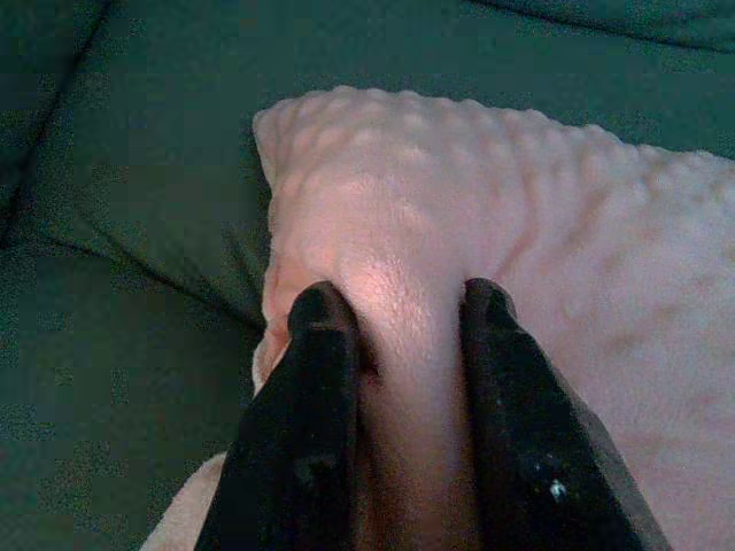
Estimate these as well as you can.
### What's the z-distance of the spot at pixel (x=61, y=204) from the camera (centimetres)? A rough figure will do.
19

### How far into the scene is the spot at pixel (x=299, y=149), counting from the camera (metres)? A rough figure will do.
0.15

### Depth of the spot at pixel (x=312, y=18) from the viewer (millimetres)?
242

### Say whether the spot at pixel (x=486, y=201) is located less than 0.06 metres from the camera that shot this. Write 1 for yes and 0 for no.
0

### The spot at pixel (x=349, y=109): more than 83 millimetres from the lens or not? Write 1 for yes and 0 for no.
1

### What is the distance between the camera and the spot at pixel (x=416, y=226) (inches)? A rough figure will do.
4

